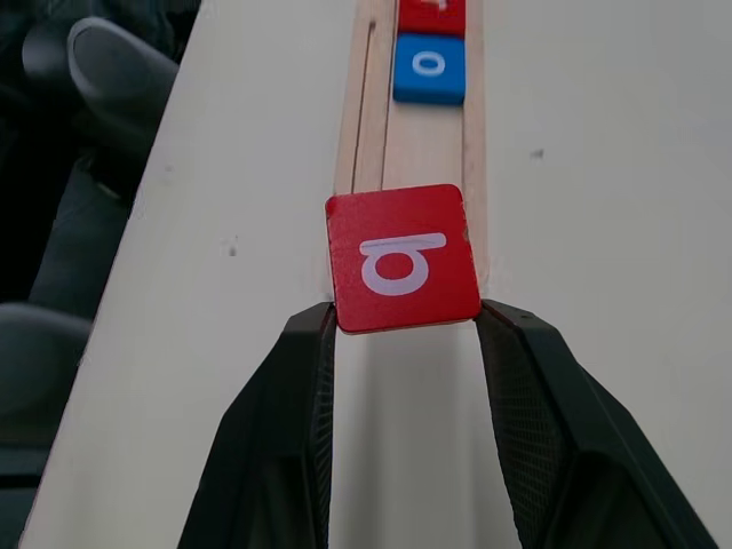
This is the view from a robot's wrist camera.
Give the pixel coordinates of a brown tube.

not visible

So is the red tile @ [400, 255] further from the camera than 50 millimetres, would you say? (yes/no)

yes

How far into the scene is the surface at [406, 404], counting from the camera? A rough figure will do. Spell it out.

one hundred sixty-two millimetres

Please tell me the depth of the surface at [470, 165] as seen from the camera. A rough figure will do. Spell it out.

one hundred eighty-eight millimetres

